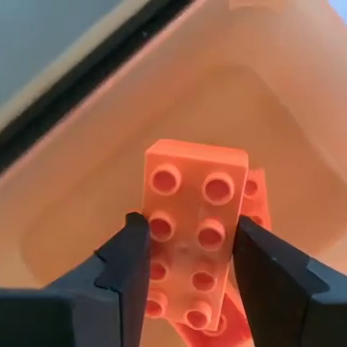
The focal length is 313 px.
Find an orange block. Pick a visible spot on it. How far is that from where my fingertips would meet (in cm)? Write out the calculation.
Where the fingertips would meet: pixel (190, 232), depth ≈ 11.0 cm
Orange block: pixel (190, 231), depth ≈ 10.1 cm
Forward = object depth - fingertip depth = 10.1 - 11.0 = -0.9 cm
Right of the fingertips ≈ -0.1 cm
Down from the fingertips ≈ -0.2 cm
Total distance = sqrt(forward^2 + right^2 + down^2) = sqrt((-0.9)^2 + (-0.1)^2 + (-0.2)^2) = 0.9 cm
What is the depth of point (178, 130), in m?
0.16
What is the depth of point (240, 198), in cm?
9.5
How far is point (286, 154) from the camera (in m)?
0.16
